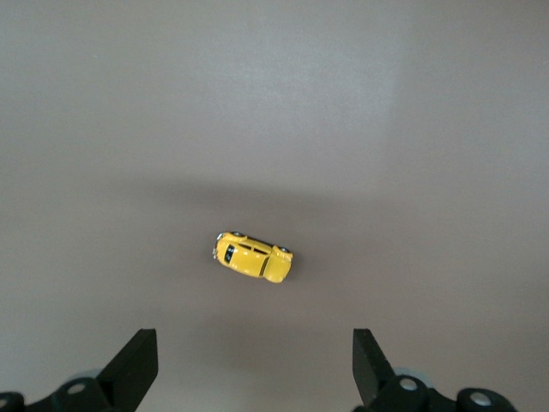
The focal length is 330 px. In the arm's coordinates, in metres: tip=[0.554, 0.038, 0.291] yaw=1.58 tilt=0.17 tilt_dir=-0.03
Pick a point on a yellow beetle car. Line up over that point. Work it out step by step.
Yellow beetle car: pixel (250, 257)
Spot straight below the gripper: (270, 199)
Error right in the image ~ -0.027 m
Error up in the image ~ -0.070 m
Image right, in the arm's axes = (cos(yaw), sin(yaw)) = (cos(1.58), sin(1.58)) = (-0.009, 1.000)
Image up, in the arm's axes = (-sin(yaw), cos(yaw)) = (-1.000, -0.009)
Move = error right * image right + error up * image up = -0.027 * (-0.009, 1.000) + (-0.070) * (-1.000, -0.009) = (0.070, -0.026) m
Target = tip + move = (0.554, 0.038) + (0.070, -0.026) = (0.624, 0.012) m
Distance to move = sqrt(0.070**2 + (-0.026)**2) = 0.075 m
Lined up already (within 0.02 m)? 0.075 >= 0.02, so no
